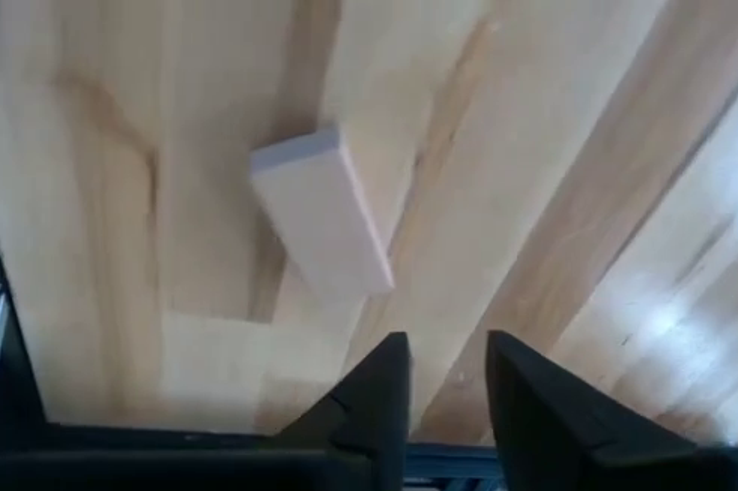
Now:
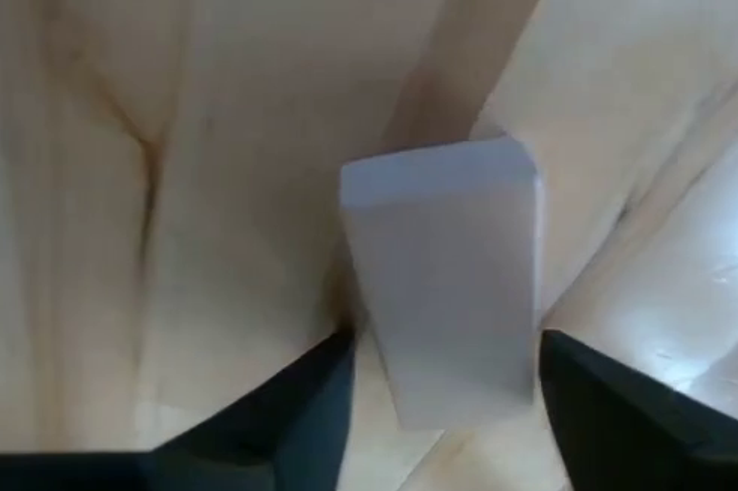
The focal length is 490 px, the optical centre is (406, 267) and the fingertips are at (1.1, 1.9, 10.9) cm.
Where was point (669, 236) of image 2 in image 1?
[451, 174]
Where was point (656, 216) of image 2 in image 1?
[436, 163]
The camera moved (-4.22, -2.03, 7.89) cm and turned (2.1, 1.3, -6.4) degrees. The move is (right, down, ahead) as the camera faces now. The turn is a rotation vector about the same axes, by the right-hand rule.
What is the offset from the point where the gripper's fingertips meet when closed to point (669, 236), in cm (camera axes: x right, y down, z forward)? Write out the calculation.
Match in image 1: (451, 174)
Lens distortion: small
Without the rotation = (451, 174) rotated by (-2.1, -1.3, 6.4) degrees = (449, 198)
Parallax in x = 449 - 669 = -220 px
Pixels from centre = 449 - 406 = 43 px
Depth = (focal length * move right - pixels from centre * move ahead) / parallax = (490 * (-4.22) - 43 * 7.89) / (-220) = (-2067.8 - 339.27) / (-220) = -2407.07 / (-220) = 10.9 cm
Right of the camera = (x - centre x) * depth / focal length = (669 - 406) * 10.9 / 490 = 5.9 cm
Down from the camera = (y - centre y) * depth / focal length = (236 - 267) * 10.9 / 490 = -0.7 cm
From the fingertips = (right, down, depth) - fingertips = (5.9, -0.7, 10.9) - (1.1, 1.9, 10.9) = (4.8, -2.6, 0.0) cm
Between the fingers? no
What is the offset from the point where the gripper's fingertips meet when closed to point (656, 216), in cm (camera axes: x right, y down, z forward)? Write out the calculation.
Match in image 1: (436, 163)
Lens distortion: small
Without the rotation = (436, 163) rotated by (-2.1, -1.3, 6.4) degrees = (435, 185)
Parallax in x = 435 - 656 = -221 px
Pixels from centre = 435 - 406 = 29 px
Depth = (focal length * move right - pixels from centre * move ahead) / parallax = (490 * (-4.22) - 29 * 7.89) / (-221) = (-2067.8 - 228.81) / (-221) = -2296.61 / (-221) = 10.4 cm
Right of the camera = (x - centre x) * depth / focal length = (656 - 406) * 10.4 / 490 = 5.3 cm
Down from the camera = (y - centre y) * depth / focal length = (216 - 267) * 10.4 / 490 = -1.1 cm
From the fingertips = (right, down, depth) - fingertips = (5.3, -1.1, 10.4) - (1.1, 1.9, 10.9) = (4.2, -3.0, -0.5) cm
Between the fingers? no
